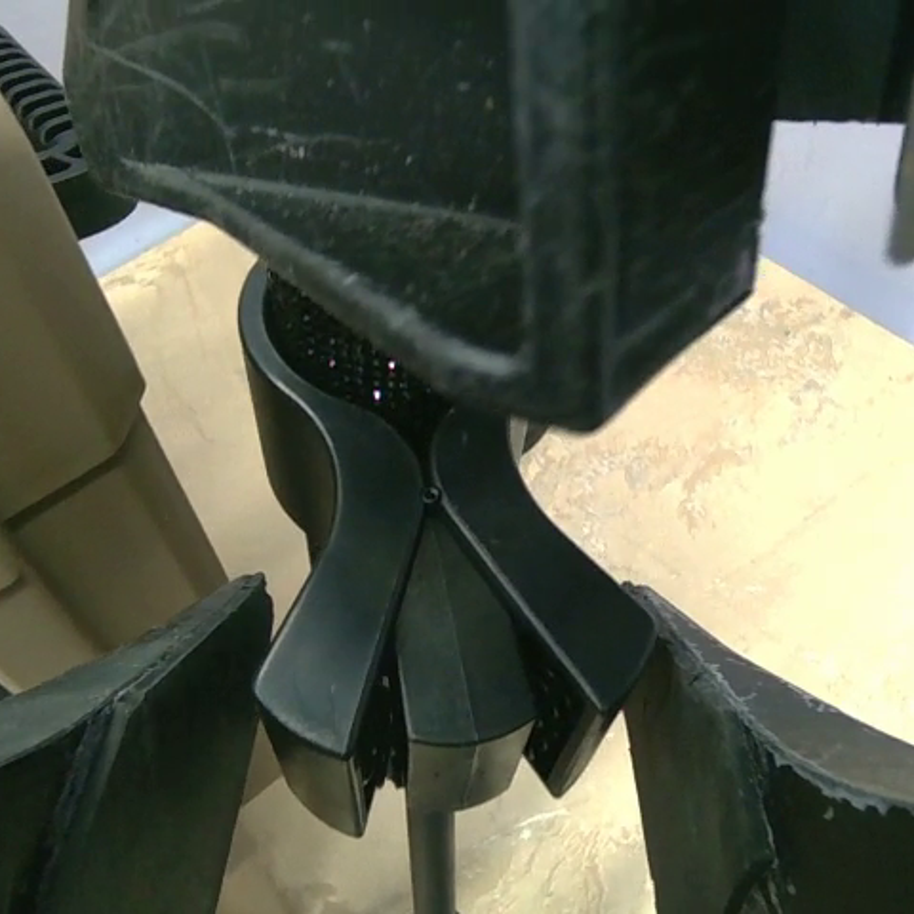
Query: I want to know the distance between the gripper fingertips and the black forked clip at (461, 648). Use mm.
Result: 44
